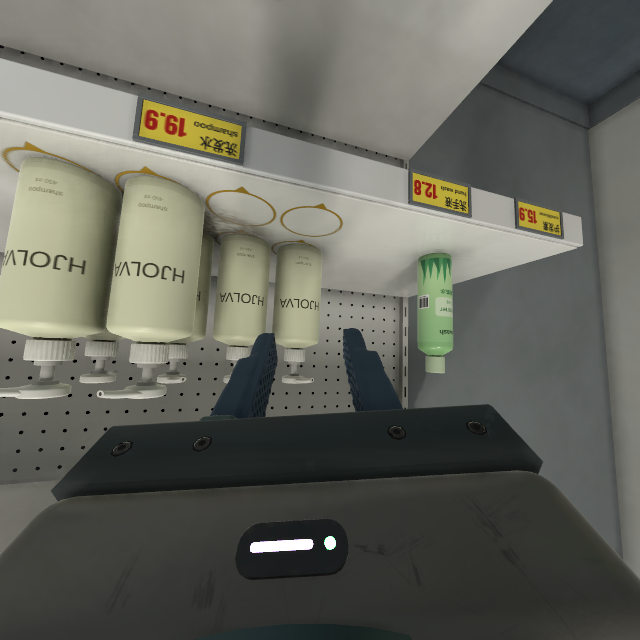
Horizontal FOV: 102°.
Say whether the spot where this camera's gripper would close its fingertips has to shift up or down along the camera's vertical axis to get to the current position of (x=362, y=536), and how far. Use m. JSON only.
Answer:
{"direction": "down", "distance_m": 0.022}

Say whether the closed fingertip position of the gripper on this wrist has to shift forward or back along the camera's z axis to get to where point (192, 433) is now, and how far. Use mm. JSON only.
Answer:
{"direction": "back", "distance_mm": 93}

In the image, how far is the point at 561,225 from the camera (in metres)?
0.311

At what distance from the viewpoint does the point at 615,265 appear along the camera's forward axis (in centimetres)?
95.7

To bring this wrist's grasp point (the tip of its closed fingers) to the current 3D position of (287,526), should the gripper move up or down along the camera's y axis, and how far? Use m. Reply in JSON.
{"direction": "down", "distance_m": 0.022}

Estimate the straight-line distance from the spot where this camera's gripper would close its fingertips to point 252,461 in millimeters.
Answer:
104

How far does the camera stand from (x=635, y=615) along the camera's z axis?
0.035 metres

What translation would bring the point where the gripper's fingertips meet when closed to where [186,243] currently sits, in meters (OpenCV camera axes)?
(-0.113, -0.084, 0.068)

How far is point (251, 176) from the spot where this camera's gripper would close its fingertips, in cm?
15.4

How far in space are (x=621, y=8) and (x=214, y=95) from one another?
4.022 feet

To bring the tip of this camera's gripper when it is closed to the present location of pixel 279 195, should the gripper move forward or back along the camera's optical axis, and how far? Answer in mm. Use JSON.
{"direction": "forward", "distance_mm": 78}

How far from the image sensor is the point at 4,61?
16.8cm

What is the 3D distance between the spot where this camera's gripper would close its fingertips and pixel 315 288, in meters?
0.198

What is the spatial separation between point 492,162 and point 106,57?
1.069m

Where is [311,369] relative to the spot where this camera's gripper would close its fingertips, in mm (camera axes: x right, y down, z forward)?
(-13, 98, 428)

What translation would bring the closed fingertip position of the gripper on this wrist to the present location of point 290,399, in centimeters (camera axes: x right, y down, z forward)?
(-5.9, 16.0, 40.8)

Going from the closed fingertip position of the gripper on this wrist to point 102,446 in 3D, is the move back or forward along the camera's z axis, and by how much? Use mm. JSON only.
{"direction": "back", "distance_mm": 95}

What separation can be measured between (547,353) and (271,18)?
113.4 centimetres

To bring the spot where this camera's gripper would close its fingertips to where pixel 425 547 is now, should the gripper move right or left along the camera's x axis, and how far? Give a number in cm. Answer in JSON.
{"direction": "right", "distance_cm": 2.4}

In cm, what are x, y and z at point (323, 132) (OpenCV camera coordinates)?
(0.8, -45.4, 62.5)
